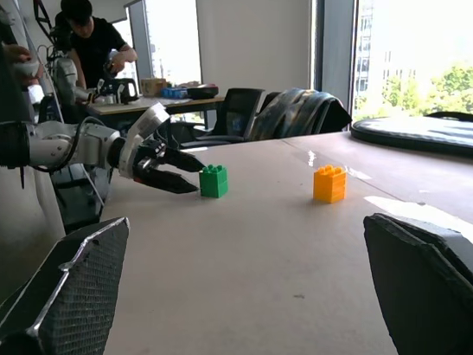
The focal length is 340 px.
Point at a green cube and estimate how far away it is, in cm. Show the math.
Location: (214, 186)
Edges: (214, 165), (214, 197)
Span in the image = 197 - 165 = 32 px
Actual span ≈ 4.5 cm
Distance from the camera = focal length × actual span / span in the image = 340 × 4.5 / 32 = 47.8 cm
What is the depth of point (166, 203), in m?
0.473
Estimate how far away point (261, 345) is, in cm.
23.1
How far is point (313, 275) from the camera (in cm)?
29.6
